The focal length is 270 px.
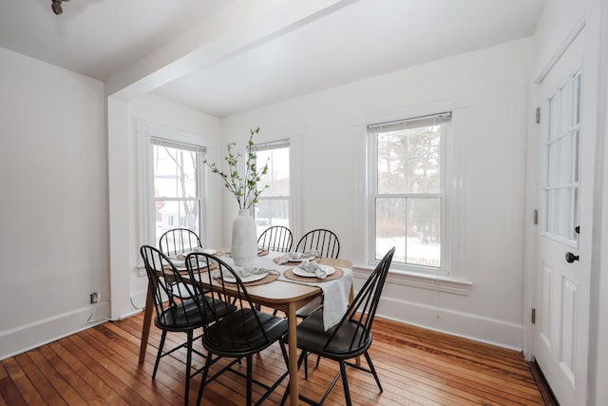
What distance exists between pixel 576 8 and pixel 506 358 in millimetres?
2329

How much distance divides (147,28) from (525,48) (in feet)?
9.65

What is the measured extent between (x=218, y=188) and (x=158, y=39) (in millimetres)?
2269

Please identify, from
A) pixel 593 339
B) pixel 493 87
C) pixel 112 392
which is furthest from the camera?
pixel 493 87

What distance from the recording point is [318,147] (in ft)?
10.5

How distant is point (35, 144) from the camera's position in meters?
2.40

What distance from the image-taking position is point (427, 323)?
2.58 metres

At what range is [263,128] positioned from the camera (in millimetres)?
3662

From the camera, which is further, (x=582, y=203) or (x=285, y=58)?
(x=285, y=58)

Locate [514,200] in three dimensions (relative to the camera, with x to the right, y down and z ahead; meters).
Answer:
(1.74, -0.02, 2.20)

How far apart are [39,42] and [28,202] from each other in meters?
1.34

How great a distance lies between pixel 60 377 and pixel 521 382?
3256mm

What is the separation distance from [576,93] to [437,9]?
99 centimetres

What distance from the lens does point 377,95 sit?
110 inches

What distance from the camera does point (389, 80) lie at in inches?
107

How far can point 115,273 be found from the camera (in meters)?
2.83

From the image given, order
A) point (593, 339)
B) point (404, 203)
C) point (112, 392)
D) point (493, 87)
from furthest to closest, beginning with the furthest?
point (404, 203) > point (493, 87) > point (112, 392) > point (593, 339)

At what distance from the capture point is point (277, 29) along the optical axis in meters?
1.69

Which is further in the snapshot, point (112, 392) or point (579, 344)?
point (112, 392)

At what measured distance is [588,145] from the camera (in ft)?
3.92

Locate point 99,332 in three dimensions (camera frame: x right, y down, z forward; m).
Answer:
(-2.00, 1.26, 2.60)

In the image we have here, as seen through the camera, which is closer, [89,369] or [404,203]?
[89,369]

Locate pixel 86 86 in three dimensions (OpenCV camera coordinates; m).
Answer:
(-2.22, -1.20, 2.72)
